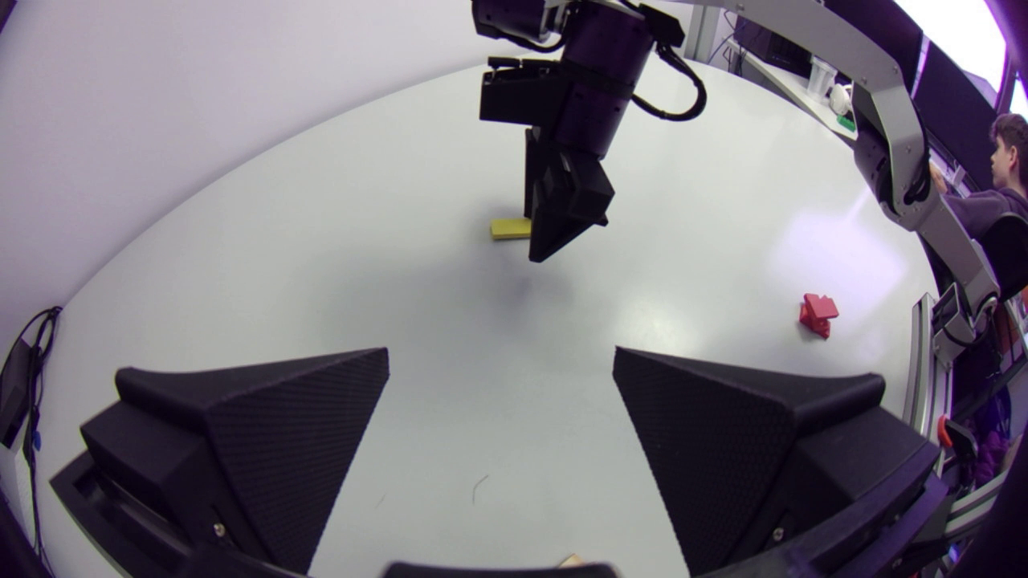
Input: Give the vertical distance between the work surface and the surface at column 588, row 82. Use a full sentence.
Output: Relative to the work surface, the height of the surface at column 588, row 82 is 15.8 cm.
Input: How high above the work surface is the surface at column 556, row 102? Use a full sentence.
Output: Relative to the work surface, the height of the surface at column 556, row 102 is 14.0 cm.
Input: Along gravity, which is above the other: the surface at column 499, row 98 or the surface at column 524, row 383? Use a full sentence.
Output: The one that's higher is the surface at column 499, row 98.
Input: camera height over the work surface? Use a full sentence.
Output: The camera is 24.6 cm above the work surface.
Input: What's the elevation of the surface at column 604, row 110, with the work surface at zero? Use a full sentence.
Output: Measured up from the work surface, the surface at column 604, row 110 is at 13.9 cm.
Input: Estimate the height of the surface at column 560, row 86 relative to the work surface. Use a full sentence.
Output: The surface at column 560, row 86 is 15.2 cm above the work surface.
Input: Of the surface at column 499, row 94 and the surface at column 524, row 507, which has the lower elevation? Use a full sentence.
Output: Of the surface at column 499, row 94 and the surface at column 524, row 507, the surface at column 524, row 507 is lower.
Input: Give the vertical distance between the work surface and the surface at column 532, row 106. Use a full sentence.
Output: Measured up from the work surface, the surface at column 532, row 106 is at 13.6 cm.
